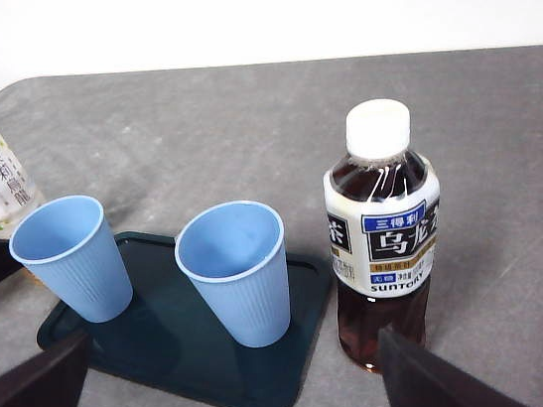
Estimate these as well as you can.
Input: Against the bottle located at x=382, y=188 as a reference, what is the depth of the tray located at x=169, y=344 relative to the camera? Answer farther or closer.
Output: farther
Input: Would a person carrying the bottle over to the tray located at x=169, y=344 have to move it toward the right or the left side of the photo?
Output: left
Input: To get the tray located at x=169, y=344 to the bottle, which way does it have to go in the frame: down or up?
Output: up
